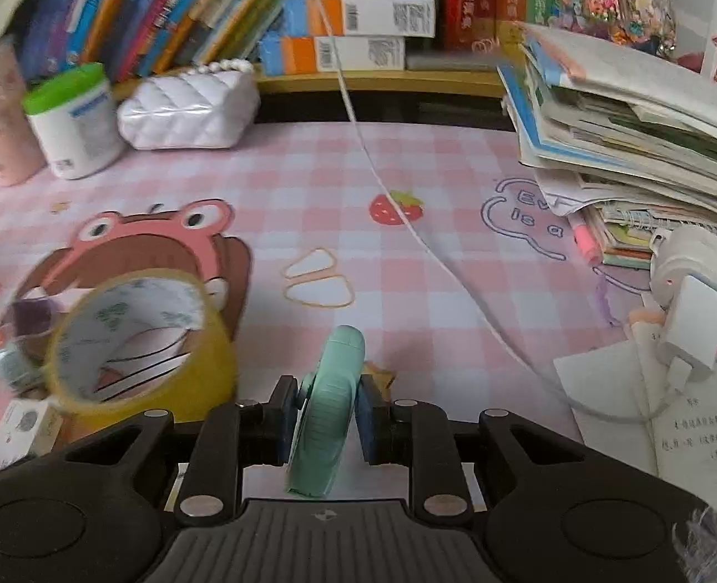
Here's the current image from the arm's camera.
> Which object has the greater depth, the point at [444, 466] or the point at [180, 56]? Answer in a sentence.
Seen from the camera, of the point at [444, 466] and the point at [180, 56] the further one is the point at [180, 56].
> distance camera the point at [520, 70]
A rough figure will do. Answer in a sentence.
Looking through the camera, the point at [520, 70] is about 0.32 metres away.
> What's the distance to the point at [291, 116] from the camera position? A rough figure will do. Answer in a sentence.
In this image, the depth of the point at [291, 116] is roughly 0.42 metres.
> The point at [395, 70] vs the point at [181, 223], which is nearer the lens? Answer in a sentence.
Of the point at [395, 70] and the point at [181, 223], the lower depth value goes to the point at [181, 223].
